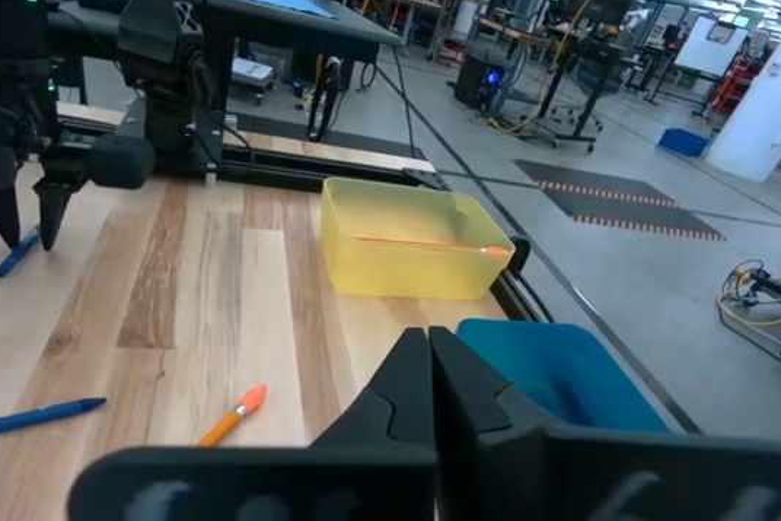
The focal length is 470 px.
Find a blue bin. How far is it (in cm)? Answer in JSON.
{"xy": [685, 142], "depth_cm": 540.5}
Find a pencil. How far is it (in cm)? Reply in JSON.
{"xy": [251, 402], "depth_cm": 31.9}
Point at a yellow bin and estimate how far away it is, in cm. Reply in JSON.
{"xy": [432, 231], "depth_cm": 58.2}
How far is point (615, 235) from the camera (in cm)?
303.9
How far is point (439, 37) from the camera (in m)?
5.59
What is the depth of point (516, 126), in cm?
452.6
